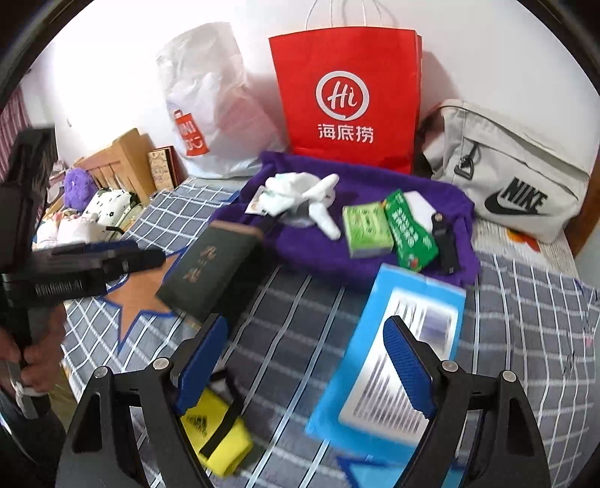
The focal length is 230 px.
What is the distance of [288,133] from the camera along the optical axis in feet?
1.278

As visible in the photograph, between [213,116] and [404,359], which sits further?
[213,116]

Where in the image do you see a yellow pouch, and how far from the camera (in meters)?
[217, 435], 0.143 meters

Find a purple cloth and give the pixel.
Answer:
(300, 247)

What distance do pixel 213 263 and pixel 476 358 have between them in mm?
298

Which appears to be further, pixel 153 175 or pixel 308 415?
pixel 153 175

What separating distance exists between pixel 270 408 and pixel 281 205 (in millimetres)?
248

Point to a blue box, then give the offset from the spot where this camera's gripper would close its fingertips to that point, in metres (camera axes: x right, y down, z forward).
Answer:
[357, 363], offset (0.038, 0.042, 0.023)

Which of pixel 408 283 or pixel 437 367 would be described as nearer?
pixel 437 367

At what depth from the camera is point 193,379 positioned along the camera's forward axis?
0.230 feet

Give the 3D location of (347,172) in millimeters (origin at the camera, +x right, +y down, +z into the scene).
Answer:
(73, -143, 375)

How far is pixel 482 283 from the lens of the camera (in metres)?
0.229

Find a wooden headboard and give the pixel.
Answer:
(120, 161)

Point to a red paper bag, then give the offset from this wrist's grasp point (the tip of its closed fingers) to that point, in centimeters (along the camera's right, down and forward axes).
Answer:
(348, 98), offset (6.6, -27.6, 15.9)

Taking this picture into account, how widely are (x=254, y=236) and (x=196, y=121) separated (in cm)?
26.3

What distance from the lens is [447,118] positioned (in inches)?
10.09

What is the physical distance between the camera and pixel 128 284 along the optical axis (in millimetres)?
301

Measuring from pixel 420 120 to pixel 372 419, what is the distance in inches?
17.89

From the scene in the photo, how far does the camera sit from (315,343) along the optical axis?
223mm

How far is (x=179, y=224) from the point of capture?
1.254 feet

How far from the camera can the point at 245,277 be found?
0.243 meters

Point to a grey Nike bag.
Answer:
(517,176)

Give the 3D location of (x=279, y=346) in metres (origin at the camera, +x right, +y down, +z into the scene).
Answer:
(-0.025, 0.093, 0.224)
